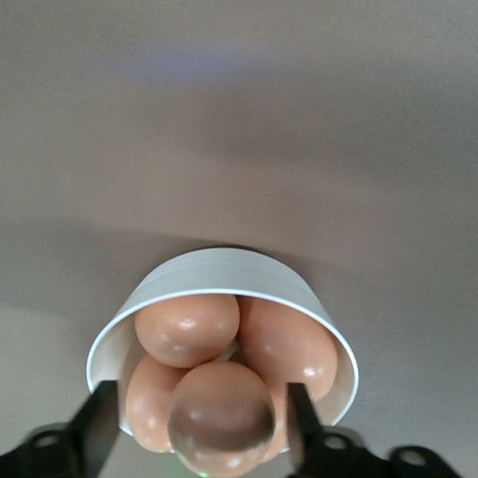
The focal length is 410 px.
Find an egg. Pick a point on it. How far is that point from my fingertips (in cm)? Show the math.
Where the fingertips would meet: pixel (204, 400), depth ~ 16.4 cm
Egg: pixel (183, 332), depth ~ 15.7 cm
Forward = object depth - fingertip depth = 15.7 - 16.4 = -0.7 cm
Right of the fingertips ~ -0.8 cm
Down from the fingertips ~ -2.9 cm
Straight-line distance = sqrt(forward**2 + right**2 + down**2) = sqrt((-0.7)**2 + (-0.8)**2 + (-2.9)**2) = 3.1 cm
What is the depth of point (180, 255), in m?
0.184
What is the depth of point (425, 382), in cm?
24.0
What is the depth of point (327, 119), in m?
0.153
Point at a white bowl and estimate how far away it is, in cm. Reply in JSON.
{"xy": [230, 271], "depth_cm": 16.0}
